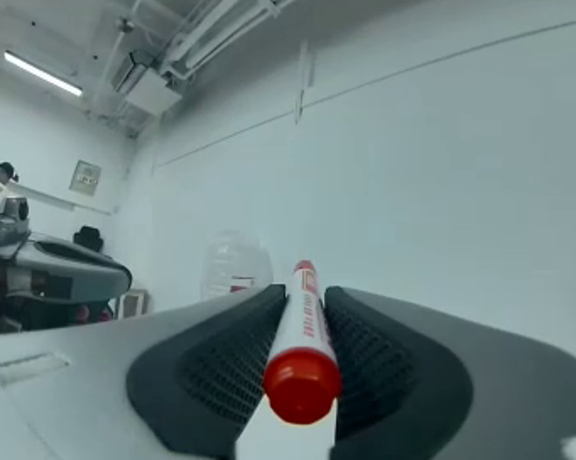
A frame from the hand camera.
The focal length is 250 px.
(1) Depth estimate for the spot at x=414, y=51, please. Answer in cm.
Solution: 89.0 centimetres
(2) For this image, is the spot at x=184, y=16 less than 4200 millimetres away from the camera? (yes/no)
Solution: yes
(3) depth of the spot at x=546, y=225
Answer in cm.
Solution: 55.1 centimetres
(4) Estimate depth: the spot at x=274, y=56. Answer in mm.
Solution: 1650 millimetres
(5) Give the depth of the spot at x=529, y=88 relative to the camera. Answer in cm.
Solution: 56.5 centimetres
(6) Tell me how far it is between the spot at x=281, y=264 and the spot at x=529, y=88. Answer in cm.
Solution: 127.4 centimetres
